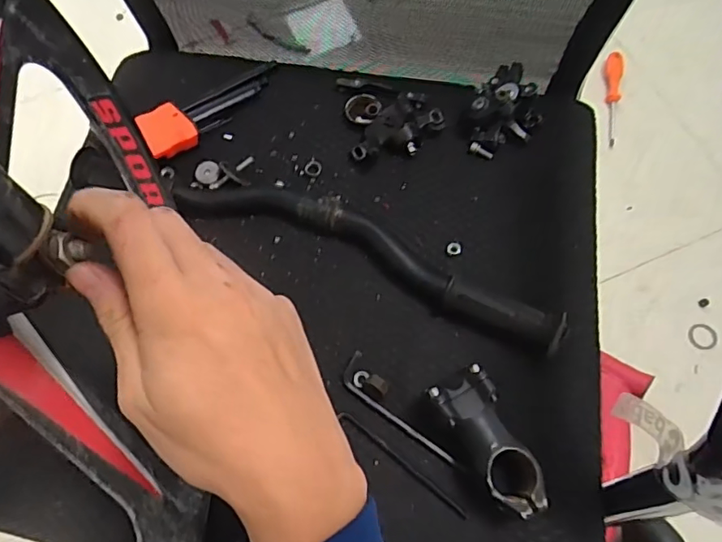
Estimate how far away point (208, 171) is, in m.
0.452
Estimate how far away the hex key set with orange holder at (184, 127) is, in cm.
46.8
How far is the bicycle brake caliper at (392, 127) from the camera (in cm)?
44.8
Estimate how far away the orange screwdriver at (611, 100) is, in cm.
98.2
